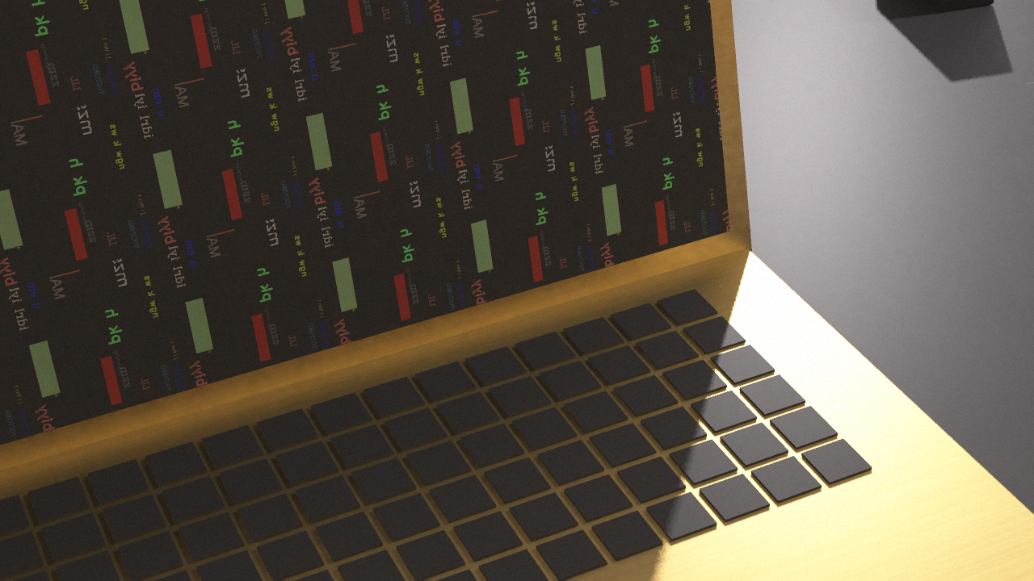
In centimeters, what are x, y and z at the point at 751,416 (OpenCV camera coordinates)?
(7.8, 4.2, 57.0)

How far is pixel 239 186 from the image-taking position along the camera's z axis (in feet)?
1.844

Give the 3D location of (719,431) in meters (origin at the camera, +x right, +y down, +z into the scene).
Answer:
(0.066, 0.046, 0.565)

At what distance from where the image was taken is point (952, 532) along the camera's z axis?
20.62 inches

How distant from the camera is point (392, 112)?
57.7 centimetres

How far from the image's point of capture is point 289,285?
0.580m

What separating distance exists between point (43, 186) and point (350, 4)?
4.46 inches

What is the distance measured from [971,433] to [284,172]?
0.245 m

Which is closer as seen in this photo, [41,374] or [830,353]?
[41,374]

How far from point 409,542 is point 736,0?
0.422 meters

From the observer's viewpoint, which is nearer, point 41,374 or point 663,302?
point 41,374

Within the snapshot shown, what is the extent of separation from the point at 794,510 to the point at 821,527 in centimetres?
1.1

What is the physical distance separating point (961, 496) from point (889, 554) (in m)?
0.037

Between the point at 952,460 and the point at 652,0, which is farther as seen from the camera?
the point at 652,0

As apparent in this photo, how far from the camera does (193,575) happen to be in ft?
1.694

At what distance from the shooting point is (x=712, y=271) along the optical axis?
0.641 metres

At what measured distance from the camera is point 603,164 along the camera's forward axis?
24.26 inches

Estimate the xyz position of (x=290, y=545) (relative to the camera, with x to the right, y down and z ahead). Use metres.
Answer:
(-0.069, 0.078, 0.524)

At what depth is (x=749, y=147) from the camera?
0.738 metres

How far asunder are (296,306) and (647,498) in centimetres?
13.7

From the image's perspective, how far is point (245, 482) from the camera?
1.800 ft
